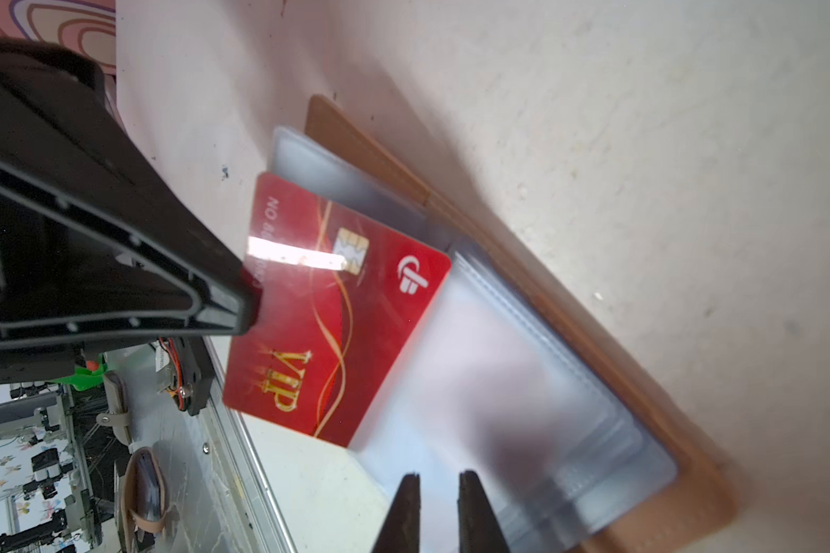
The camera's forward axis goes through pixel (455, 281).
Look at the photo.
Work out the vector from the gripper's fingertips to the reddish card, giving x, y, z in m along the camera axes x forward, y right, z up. (0.008, -0.025, 0.053)
